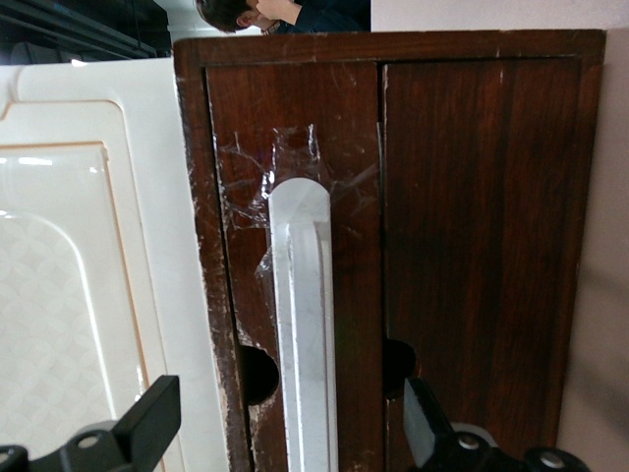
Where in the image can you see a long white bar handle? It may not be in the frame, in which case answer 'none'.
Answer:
column 306, row 325
